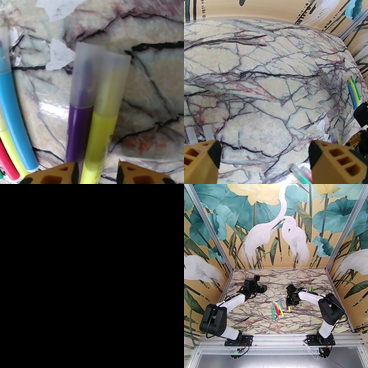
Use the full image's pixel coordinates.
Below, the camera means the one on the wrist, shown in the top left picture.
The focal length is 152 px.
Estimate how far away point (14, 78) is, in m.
0.106
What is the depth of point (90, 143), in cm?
8.9
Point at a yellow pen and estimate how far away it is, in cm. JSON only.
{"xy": [101, 136], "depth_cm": 8.6}
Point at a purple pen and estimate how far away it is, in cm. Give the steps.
Pixel: (78, 132)
Endpoints: (69, 105), (93, 109)
Size in the image = √((93 − 69)² + (109 − 105)²) = 24 px
Real size ≈ 1.4 cm
Depth = focal length × real size / size in the image = 152 × 1.4 / 24 = 8.9 cm
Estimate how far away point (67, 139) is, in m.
0.096
